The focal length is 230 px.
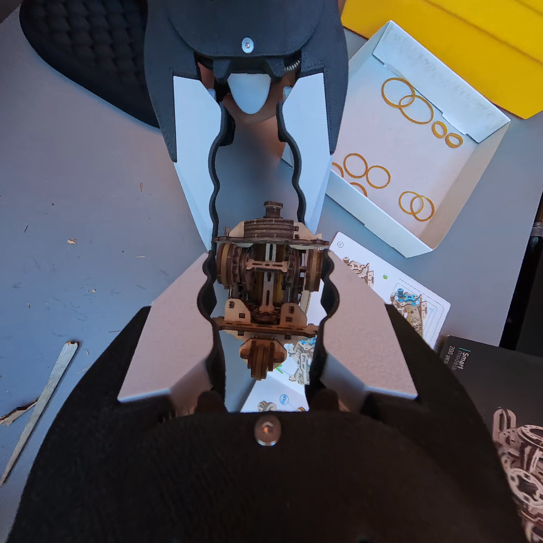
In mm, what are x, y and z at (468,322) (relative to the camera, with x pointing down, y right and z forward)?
(54, 207, 239)

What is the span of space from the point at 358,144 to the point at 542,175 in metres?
0.246

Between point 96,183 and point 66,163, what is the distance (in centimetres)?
3.1

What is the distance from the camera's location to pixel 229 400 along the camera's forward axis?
19.4 cm

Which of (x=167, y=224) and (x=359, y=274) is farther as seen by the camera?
(x=359, y=274)

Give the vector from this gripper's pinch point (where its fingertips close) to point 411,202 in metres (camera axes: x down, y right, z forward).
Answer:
(-0.062, 0.155, 0.096)

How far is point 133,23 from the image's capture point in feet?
0.691

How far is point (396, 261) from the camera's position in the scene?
238 millimetres

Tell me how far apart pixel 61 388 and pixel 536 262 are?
19.41 inches

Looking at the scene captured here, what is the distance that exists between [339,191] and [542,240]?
26.5cm

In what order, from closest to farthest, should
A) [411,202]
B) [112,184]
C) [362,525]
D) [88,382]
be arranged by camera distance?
1. [362,525]
2. [88,382]
3. [112,184]
4. [411,202]

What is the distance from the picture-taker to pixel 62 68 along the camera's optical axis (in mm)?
206

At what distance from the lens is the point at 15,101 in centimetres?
20.3

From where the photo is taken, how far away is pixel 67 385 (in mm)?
179

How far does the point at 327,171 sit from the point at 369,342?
11.0cm

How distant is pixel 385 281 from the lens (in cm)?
23.2

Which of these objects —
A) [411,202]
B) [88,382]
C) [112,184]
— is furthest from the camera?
[411,202]

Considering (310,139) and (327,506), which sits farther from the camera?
(310,139)

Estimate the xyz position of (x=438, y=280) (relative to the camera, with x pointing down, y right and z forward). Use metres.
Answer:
(0.010, 0.177, 0.242)

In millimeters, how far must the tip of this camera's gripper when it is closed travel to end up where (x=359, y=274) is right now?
119

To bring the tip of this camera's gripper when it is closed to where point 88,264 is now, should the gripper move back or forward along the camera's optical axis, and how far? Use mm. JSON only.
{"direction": "forward", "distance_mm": 41}

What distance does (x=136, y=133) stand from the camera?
0.216m

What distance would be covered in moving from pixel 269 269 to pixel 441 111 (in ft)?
1.023

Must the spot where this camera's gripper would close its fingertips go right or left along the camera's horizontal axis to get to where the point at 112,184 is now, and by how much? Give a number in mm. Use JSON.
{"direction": "left", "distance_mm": 142}

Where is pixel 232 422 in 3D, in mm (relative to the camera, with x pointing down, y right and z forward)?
(34, -9, 51)

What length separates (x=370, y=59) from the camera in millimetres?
268

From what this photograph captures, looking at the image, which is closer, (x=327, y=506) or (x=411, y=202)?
(x=327, y=506)
